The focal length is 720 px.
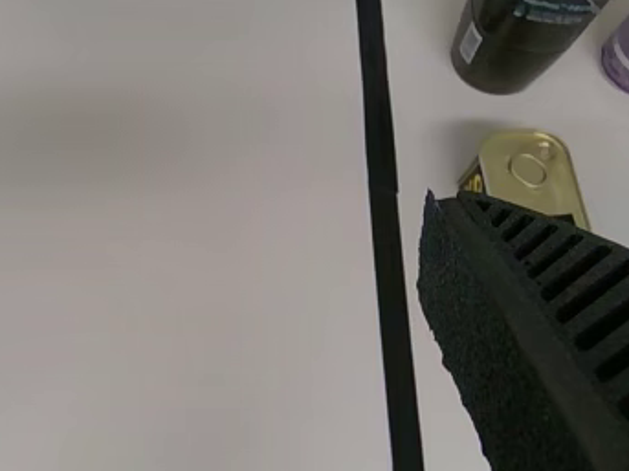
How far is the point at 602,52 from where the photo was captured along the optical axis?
53.3cm

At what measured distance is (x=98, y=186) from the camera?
1.499 feet

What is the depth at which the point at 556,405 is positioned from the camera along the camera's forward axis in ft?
0.248

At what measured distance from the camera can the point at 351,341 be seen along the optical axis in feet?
1.464

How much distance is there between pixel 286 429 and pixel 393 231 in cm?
14.0

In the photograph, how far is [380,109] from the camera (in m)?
0.502

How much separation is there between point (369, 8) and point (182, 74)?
149 mm

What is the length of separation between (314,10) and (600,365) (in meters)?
0.479

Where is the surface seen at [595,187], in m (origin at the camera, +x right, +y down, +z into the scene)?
(0.185, -0.033, 0.502)

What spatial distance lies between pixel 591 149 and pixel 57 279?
1.197 feet

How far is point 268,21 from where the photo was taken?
1.691 feet

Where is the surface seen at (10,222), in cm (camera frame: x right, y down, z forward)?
(-19.4, -0.8, 44.1)

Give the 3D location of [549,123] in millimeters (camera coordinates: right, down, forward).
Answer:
(161, -78, 514)

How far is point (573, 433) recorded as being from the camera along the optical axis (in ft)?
0.238

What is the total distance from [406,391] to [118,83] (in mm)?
275

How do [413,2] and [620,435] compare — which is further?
[413,2]

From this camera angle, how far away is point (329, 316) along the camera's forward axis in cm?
45.0

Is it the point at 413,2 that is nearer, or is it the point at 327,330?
the point at 327,330

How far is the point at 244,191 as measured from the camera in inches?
18.46

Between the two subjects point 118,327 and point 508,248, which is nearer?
point 508,248

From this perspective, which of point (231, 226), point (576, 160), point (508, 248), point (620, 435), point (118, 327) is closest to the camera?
point (620, 435)

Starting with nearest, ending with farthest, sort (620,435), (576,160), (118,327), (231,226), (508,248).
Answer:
(620,435)
(508,248)
(118,327)
(231,226)
(576,160)

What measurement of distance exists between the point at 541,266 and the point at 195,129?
15.92 inches
